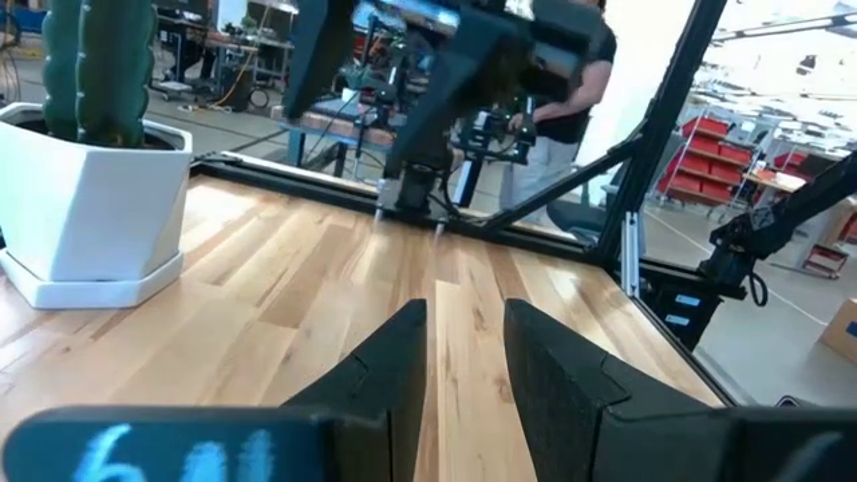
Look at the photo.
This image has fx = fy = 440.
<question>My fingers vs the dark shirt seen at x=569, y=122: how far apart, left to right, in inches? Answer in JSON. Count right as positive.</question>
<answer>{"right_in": 2.6}</answer>
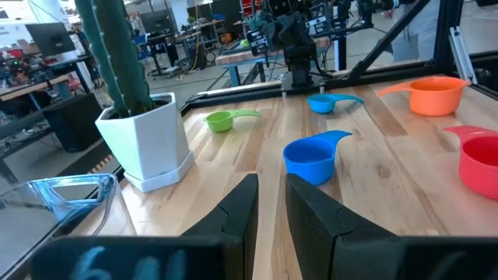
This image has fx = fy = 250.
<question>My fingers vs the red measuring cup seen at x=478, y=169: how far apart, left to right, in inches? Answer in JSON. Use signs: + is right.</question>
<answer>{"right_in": 9.5}</answer>
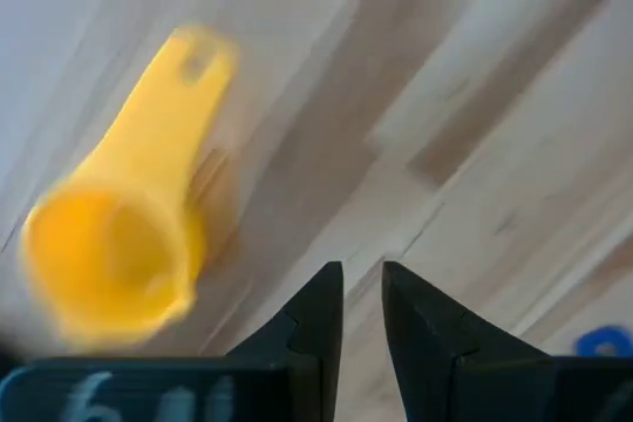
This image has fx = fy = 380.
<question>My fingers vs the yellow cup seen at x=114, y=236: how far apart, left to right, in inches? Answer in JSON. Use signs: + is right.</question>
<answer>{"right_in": -4.3}</answer>
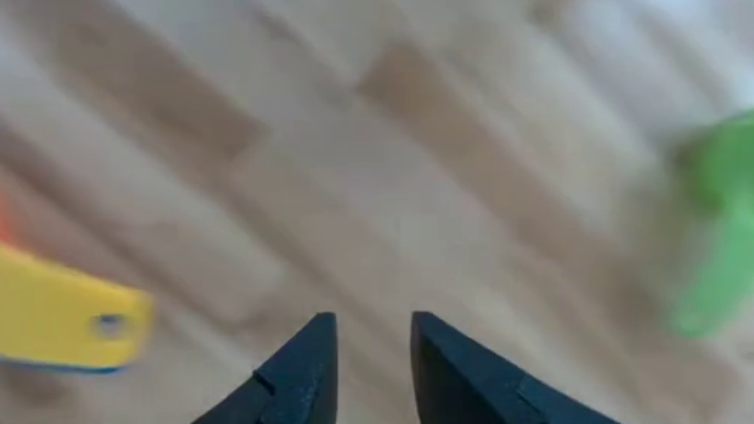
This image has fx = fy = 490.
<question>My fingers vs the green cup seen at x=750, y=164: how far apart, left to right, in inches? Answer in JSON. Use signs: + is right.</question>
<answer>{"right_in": 8.9}</answer>
